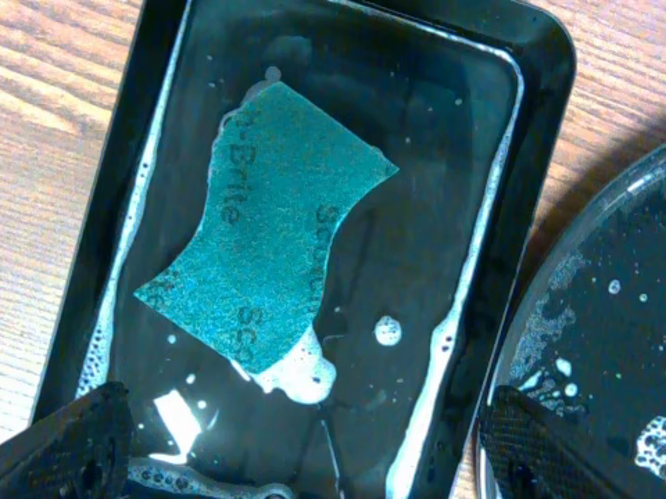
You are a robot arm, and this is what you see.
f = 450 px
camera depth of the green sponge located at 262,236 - 200 mm
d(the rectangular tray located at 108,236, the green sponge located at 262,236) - 74 mm
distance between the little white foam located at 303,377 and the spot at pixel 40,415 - 119 mm
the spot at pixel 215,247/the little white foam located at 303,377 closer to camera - the spot at pixel 215,247
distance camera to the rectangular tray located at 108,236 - 205 mm
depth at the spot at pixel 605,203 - 245 mm
